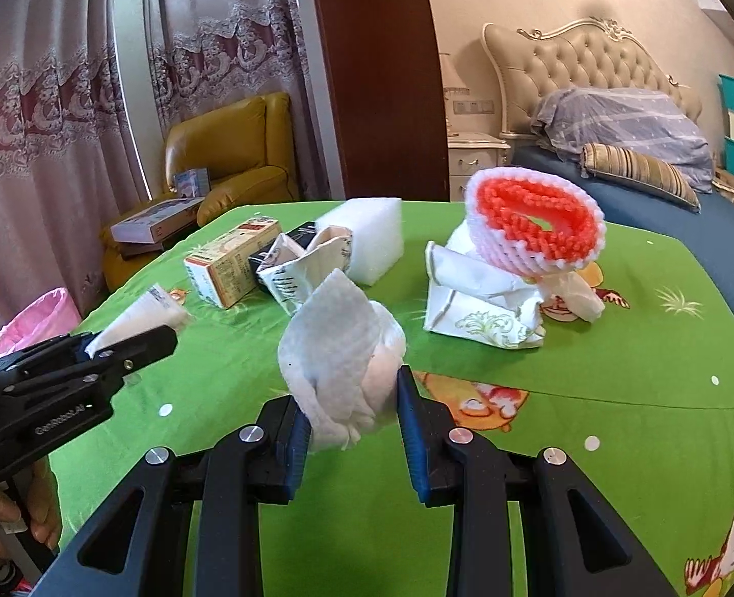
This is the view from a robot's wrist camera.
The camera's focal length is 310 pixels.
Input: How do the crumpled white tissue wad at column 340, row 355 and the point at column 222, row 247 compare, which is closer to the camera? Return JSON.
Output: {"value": "crumpled white tissue wad at column 340, row 355"}
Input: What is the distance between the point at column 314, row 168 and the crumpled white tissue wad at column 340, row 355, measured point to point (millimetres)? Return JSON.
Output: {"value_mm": 1810}
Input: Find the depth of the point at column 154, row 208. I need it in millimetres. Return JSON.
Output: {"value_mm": 1175}
